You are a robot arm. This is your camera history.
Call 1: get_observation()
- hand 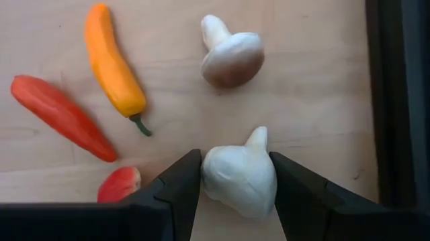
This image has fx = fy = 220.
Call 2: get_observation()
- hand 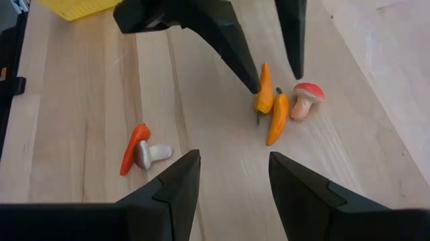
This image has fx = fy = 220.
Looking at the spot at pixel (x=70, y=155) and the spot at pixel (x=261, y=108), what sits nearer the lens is the spot at pixel (x=261, y=108).
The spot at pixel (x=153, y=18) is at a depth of 15.3 cm.
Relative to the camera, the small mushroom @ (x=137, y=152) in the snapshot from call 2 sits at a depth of 21.8 cm.
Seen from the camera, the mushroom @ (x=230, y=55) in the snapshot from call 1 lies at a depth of 8.4 cm.
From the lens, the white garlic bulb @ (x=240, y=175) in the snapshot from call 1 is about 8.8 cm away.
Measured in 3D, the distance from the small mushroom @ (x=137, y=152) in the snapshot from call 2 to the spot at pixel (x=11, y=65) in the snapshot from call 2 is 26.6 cm.
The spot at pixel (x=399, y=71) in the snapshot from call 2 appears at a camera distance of 21.0 cm.
